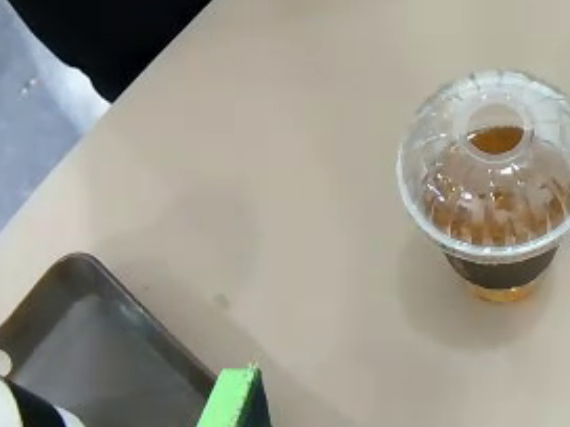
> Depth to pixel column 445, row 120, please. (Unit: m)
0.328 m.
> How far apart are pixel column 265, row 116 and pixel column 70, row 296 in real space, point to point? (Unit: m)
0.194 m.
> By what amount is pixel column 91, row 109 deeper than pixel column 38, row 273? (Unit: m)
1.156 m.
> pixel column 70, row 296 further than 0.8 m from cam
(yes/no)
No.
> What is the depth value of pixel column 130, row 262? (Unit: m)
0.544 m.
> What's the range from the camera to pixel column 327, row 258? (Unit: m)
0.502 m.
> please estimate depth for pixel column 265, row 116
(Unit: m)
0.557 m.
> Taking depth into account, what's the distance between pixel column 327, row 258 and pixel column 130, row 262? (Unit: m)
0.146 m.
